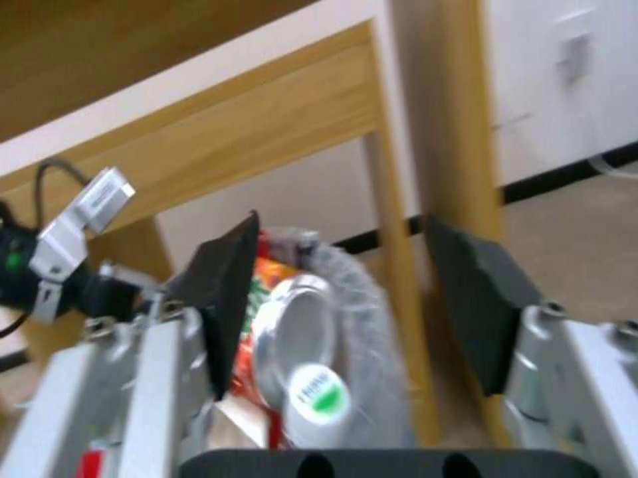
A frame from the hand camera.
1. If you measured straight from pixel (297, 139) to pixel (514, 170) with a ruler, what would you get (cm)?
about 93.4 cm
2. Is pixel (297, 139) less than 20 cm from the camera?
no
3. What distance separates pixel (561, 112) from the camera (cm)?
about 97.9 cm
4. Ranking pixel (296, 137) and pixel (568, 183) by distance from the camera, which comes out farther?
pixel (568, 183)
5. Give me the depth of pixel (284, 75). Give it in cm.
about 36.6 cm
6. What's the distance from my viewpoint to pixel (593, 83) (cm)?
about 95.1 cm
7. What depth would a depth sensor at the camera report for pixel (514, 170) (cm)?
about 103.9 cm
